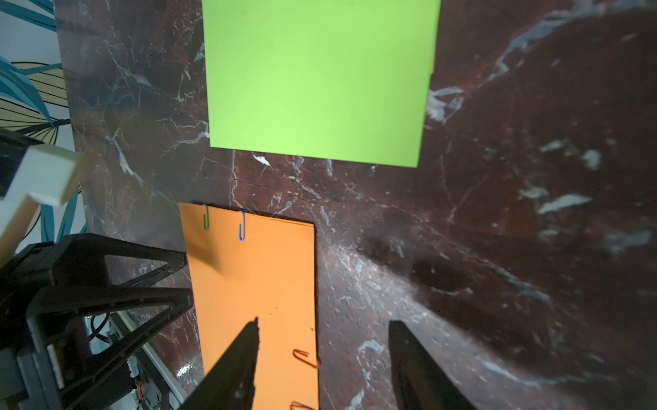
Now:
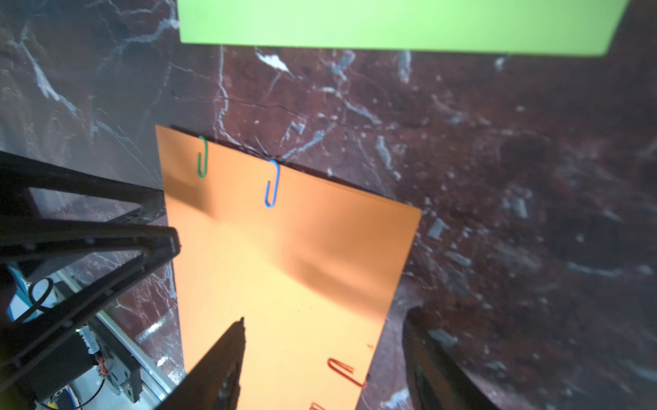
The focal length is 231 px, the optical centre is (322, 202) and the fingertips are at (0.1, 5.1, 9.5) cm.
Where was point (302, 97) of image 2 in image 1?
[278, 181]
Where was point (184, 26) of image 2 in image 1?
[212, 137]
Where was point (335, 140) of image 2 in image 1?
[297, 207]
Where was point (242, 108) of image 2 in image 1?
[245, 186]
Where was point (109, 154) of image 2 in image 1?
[161, 212]
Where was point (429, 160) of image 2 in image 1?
[348, 221]
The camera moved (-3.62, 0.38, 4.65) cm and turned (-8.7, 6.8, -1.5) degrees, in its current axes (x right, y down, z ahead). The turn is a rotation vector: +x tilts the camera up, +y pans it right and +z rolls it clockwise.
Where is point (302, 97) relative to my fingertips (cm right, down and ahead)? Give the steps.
In image 1: (278, 181)
Lens distortion: small
Without the rotation = (278, 181) rotated by (8.7, -6.8, 1.5) degrees = (248, 142)
Parallax in x = 248 − 302 = -54 px
Pixels from centre = 248 − 322 = -74 px
Depth = (focal length × move right − pixels from centre × move ahead) ÷ parallax = (231 × (-3.62) − (-74) × 4.65) ÷ (-54) = (-836.22 − (-344.1)) ÷ (-54) = -492.12 ÷ (-54) = 9.1 cm
Right of the camera ≈ -0.8 cm
Down from the camera ≈ -3.9 cm
Offset = (right, down, depth) − fingertips = (-0.8, -3.9, 9.1) − (0.1, 5.1, 9.5) = (-0.9, -9.0, -0.4) cm
Would closing now pinch that exact spot? no
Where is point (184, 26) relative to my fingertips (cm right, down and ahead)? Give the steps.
In image 1: (212, 137)
Lens distortion: small
Without the rotation = (212, 137) rotated by (8.7, -6.8, 1.5) degrees = (170, 87)
Parallax in y = 87 − 26 = 61 px
Pixels from centre = 87 − 202 = -115 px
Depth = (focal length × move down − pixels from centre × move ahead) ÷ parallax = (231 × 0.38 − (-115) × 4.65) ÷ 61 = (87.78 − (-534.75)) ÷ 61 = 622.53 ÷ 61 = 10.2 cm
Right of the camera ≈ -6.1 cm
Down from the camera ≈ -7.3 cm
Offset = (right, down, depth) − fingertips = (-6.1, -7.3, 10.2) − (0.1, 5.1, 9.5) = (-6.2, -12.4, 0.7) cm
Would closing now pinch that exact spot? no
